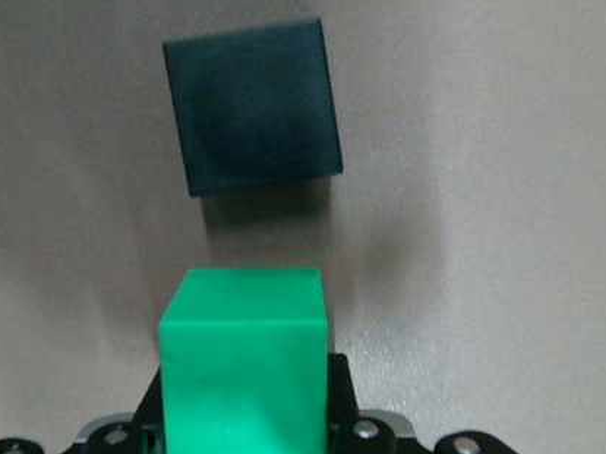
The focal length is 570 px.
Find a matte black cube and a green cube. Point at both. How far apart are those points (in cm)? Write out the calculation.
Matte black cube: at (251, 88), depth ≈ 12.8 cm
Green cube: at (240, 330), depth ≈ 11.7 cm
Difference in the image plane ≈ 5.2 cm
Depth difference = 12.8 - 11.7 = 1.1 cm
Distance = sqrt(difference in the image plane^2 + depth difference^2) = sqrt(5.2^2 + 1.1^2) = 5.3 cm
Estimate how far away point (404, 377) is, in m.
0.17
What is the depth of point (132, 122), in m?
0.16
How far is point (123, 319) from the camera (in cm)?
16.4
